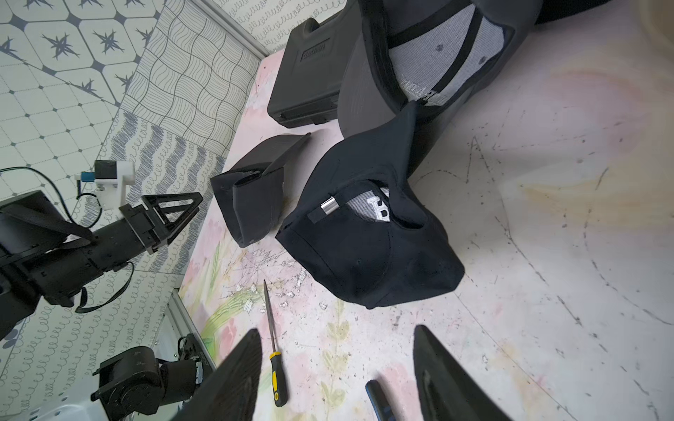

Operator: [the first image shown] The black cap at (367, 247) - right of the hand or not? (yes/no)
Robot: Yes
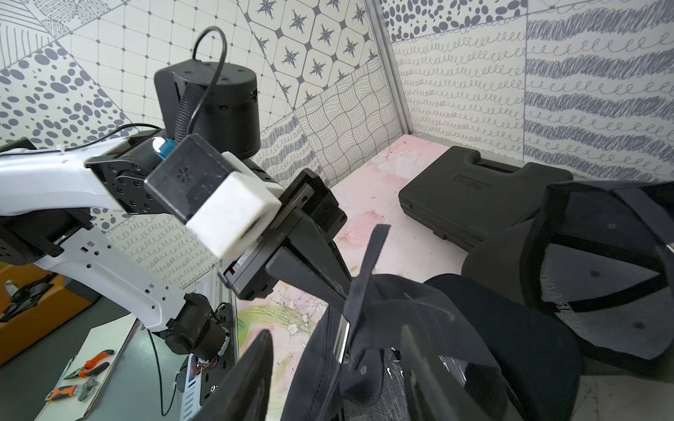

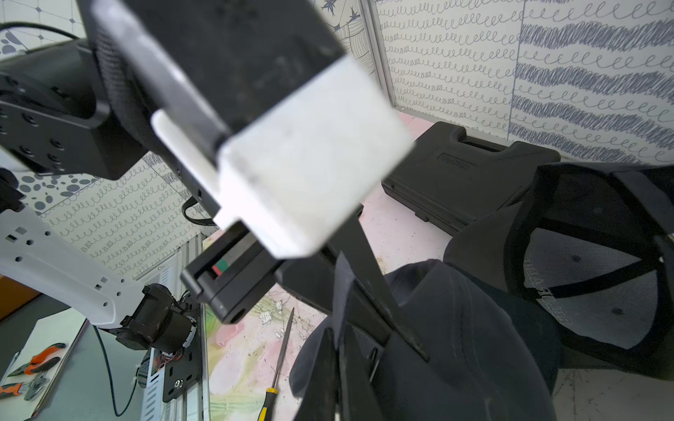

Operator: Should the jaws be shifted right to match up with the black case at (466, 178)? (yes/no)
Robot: Yes
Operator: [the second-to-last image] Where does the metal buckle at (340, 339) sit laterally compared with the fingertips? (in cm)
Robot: 0.3 cm to the right
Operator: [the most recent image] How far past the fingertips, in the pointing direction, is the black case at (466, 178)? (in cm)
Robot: 31.1 cm
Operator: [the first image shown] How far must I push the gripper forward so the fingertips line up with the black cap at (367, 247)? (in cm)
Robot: 17.8 cm
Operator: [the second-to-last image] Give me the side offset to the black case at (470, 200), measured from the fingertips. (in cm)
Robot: 24.4 cm to the right
